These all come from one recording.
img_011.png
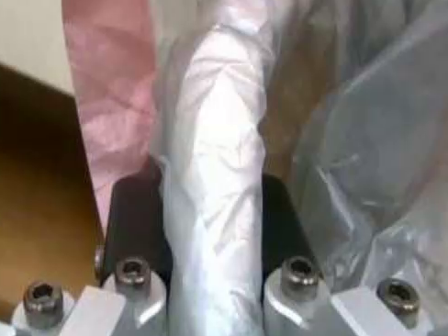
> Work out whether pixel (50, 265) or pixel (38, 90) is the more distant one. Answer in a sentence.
Pixel (38, 90), it's more distant.
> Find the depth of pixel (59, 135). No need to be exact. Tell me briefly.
Maybe 68 centimetres.
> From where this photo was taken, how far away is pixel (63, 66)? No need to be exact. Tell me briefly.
Approximately 35 centimetres.
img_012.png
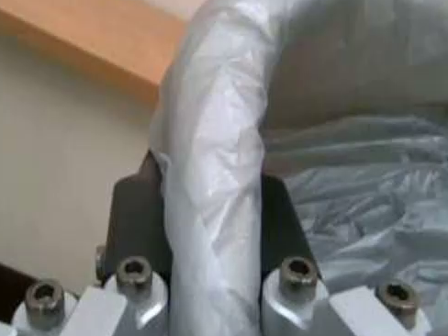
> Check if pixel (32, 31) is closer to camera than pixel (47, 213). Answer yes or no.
yes
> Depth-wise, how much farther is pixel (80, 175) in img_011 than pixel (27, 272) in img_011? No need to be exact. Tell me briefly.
Estimated 15 centimetres.
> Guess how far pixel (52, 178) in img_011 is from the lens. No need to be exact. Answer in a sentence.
Its depth is about 61 centimetres.
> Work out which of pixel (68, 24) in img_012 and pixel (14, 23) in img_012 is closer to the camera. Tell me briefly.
pixel (14, 23) in img_012
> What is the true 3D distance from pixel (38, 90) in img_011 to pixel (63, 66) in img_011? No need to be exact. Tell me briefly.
About 37 centimetres.
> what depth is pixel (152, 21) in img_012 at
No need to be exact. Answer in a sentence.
I'd estimate 50 centimetres.
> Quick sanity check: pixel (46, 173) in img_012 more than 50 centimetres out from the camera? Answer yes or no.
no
